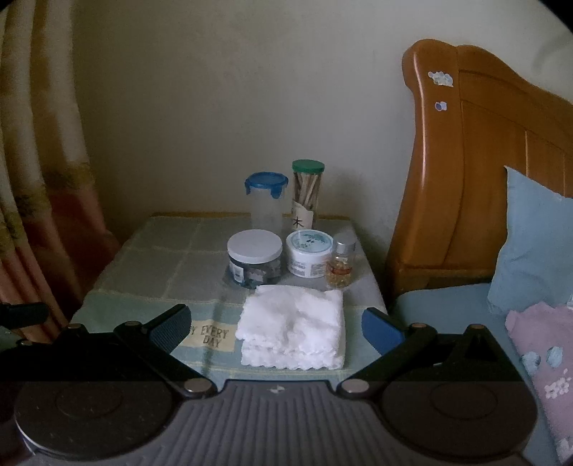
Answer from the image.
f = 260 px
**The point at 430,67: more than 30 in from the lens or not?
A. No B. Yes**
A

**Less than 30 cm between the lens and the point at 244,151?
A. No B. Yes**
A

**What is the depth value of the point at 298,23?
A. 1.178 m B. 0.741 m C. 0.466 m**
C

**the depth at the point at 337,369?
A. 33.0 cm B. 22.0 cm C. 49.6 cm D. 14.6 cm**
A

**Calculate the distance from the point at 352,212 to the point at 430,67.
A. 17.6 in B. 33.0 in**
A

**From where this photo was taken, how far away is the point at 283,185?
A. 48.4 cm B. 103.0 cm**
A

